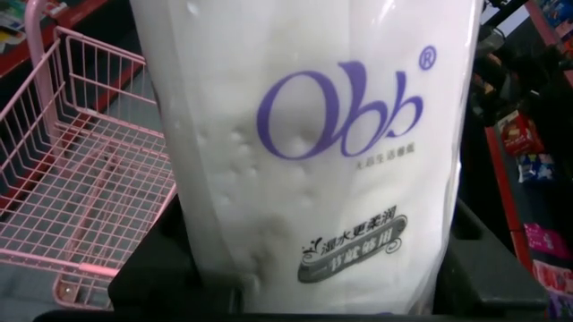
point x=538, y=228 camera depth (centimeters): 104.9
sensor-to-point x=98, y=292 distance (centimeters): 94.9
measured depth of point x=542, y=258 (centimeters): 97.4
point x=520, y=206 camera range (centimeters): 109.0
